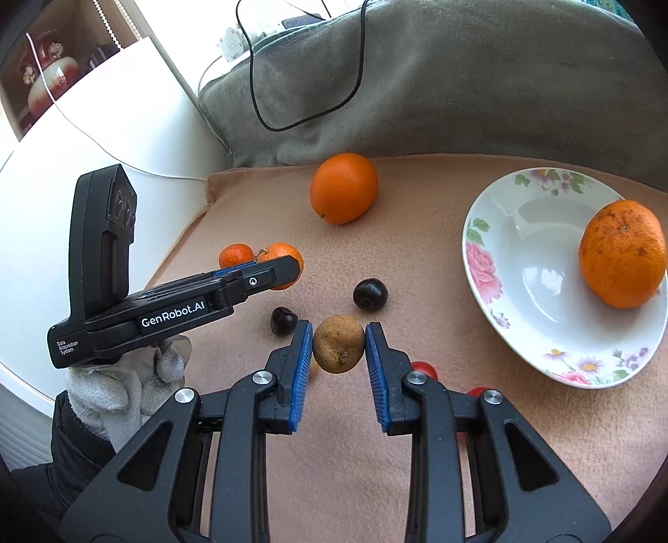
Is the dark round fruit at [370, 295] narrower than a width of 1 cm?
No.
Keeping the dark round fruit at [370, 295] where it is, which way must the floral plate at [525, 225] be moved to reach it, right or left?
Left.
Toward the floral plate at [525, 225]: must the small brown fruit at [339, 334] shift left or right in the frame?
Right.
